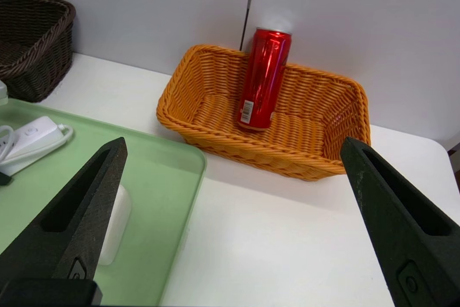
the upright red can width: 6 cm
true length of the upright red can: 15 cm
which farther the white bar vs the white power strip: the white power strip
depth of the upright red can: 42 cm
